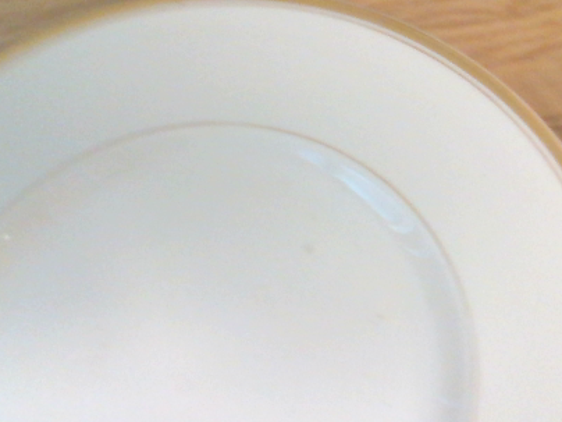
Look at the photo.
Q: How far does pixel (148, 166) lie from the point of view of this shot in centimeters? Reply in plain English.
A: Roughly 27.7 cm from the viewpoint.
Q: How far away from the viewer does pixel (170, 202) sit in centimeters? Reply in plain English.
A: I'd say 27.3 cm.
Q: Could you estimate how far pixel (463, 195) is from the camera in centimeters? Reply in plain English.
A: 25.3 cm or so.
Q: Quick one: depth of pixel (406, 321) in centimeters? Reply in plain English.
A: Somewhere near 25.3 cm.
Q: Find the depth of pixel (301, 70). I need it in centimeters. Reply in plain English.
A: The camera is 26.6 cm from pixel (301, 70).
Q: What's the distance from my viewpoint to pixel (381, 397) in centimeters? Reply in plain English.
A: 25.0 cm.
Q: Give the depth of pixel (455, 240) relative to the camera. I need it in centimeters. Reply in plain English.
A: I'd say 25.2 cm.
